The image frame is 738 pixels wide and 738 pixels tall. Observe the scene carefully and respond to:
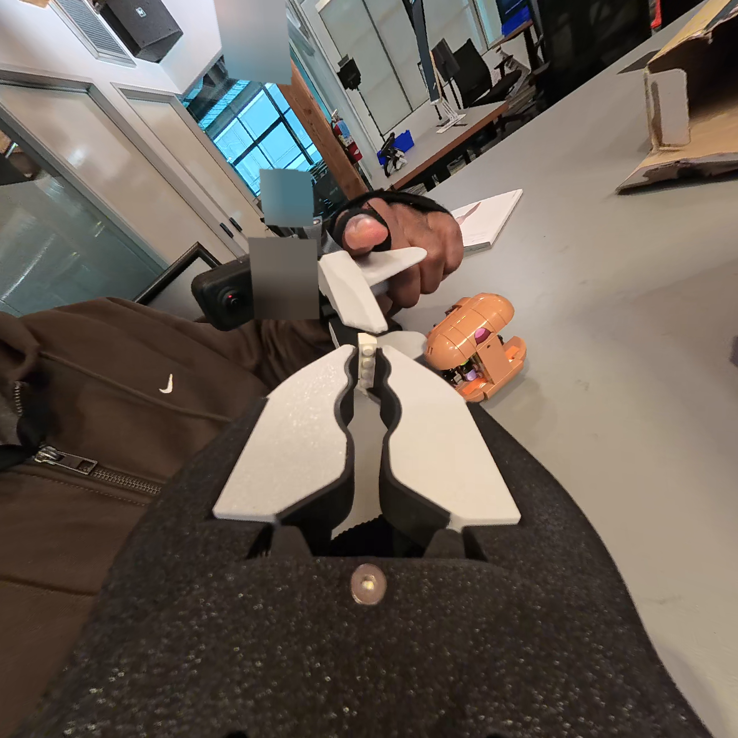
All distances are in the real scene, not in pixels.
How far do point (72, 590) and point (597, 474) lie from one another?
11.70 inches

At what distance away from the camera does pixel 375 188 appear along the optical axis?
2.018m

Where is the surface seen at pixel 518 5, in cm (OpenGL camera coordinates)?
(204.3, 497.3, -423.7)

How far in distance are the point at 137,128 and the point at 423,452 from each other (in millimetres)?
3745

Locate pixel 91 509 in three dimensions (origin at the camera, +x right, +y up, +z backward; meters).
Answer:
(-0.188, -0.095, -0.210)

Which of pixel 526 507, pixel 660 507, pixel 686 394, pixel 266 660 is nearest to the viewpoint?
pixel 266 660

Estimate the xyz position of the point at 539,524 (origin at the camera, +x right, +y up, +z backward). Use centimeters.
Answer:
(3.5, -3.2, -6.3)

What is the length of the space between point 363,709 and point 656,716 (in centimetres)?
3.9

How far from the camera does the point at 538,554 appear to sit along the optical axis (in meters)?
0.058

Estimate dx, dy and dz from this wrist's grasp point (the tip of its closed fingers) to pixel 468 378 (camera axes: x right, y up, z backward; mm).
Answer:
(69, -15, -70)

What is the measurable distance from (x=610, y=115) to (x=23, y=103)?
3110mm

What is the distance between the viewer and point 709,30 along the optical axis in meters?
0.250

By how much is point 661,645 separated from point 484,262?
0.336 m

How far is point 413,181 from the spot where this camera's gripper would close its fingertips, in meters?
1.873

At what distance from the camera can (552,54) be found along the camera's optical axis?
1.810 m

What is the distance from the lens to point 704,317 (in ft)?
0.580

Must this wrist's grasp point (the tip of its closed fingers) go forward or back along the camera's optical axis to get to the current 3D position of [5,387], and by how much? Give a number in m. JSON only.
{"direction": "forward", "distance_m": 0.091}

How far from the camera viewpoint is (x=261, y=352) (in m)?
0.394

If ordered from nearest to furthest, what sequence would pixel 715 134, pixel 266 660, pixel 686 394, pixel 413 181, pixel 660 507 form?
pixel 266 660 < pixel 660 507 < pixel 686 394 < pixel 715 134 < pixel 413 181

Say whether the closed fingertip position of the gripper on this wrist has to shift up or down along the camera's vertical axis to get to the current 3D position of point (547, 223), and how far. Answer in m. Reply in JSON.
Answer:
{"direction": "up", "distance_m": 0.151}

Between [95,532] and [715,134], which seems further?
[715,134]

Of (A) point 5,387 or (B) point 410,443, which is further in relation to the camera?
(A) point 5,387

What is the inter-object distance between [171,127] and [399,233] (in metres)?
4.269

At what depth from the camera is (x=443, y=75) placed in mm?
3246

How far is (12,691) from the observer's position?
149 mm

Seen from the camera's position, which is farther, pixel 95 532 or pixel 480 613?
pixel 95 532

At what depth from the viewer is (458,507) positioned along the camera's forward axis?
66mm
